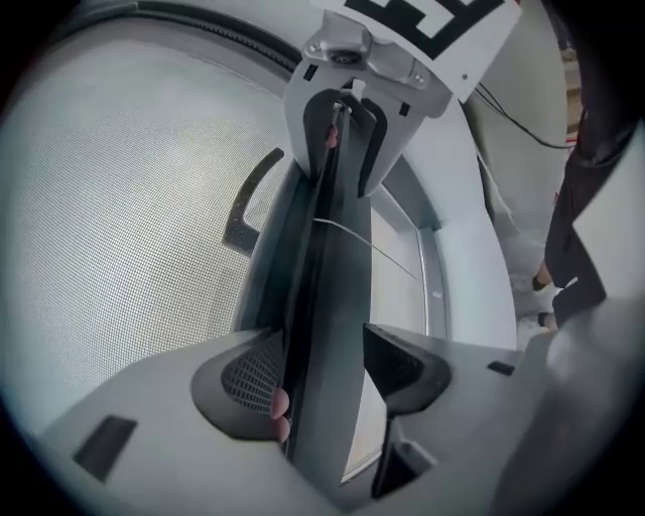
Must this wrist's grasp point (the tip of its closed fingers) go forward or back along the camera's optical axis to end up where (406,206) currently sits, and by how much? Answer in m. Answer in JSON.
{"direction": "forward", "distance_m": 0.493}

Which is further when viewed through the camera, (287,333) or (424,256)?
(424,256)

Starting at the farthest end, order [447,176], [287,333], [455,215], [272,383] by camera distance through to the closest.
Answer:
[455,215]
[447,176]
[287,333]
[272,383]

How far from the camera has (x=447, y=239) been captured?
609 millimetres

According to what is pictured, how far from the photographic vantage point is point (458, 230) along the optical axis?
583 mm

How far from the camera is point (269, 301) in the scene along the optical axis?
0.303 feet

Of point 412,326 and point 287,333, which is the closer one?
point 287,333

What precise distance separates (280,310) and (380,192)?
23.01 inches

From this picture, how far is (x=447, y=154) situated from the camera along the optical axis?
14.51 inches

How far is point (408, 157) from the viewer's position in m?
0.418

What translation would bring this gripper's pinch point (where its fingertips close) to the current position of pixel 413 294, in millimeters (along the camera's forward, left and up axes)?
(450, -367, -107)

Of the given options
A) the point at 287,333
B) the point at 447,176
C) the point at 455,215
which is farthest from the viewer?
the point at 455,215

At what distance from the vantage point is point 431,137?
33.9 centimetres

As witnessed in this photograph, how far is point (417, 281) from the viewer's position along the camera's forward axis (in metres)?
0.601

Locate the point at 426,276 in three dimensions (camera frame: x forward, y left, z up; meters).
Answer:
(0.604, -0.470, -0.094)

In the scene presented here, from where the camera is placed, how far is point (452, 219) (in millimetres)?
607

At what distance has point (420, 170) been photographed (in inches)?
17.68

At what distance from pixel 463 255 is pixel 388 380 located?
0.773 metres

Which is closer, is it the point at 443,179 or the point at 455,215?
the point at 443,179

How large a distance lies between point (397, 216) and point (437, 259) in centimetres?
27.4

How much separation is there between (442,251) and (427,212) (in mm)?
200

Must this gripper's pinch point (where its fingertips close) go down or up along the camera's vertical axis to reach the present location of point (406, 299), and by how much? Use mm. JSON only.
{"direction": "down", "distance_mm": 115}

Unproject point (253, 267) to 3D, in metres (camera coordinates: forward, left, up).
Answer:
(0.092, 0.044, -0.008)

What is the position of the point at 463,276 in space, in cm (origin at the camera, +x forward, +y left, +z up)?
(51.9, -61.2, -9.1)

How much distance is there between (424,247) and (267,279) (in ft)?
2.536

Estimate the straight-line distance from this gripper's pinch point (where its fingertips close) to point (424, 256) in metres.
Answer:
0.714

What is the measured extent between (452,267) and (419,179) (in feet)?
1.351
